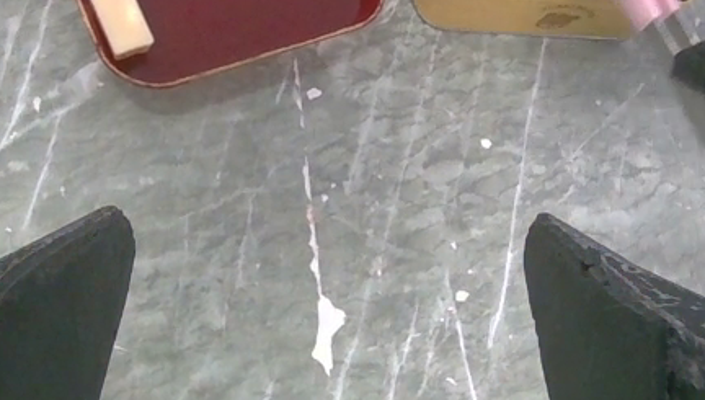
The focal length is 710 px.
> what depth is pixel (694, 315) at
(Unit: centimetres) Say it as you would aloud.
nine centimetres
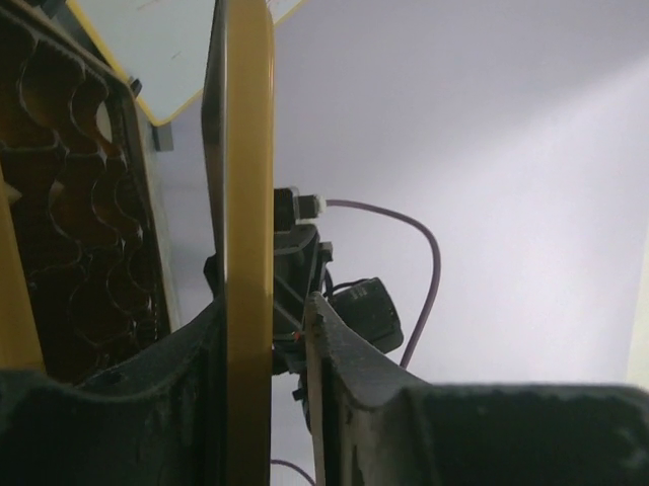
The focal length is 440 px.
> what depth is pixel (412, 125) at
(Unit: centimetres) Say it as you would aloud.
seventy centimetres
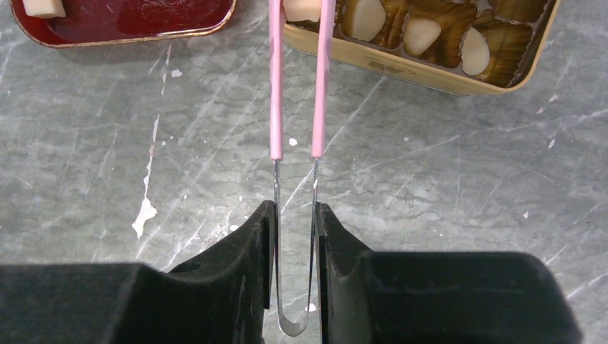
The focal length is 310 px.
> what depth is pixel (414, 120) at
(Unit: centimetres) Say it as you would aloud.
twenty-seven centimetres
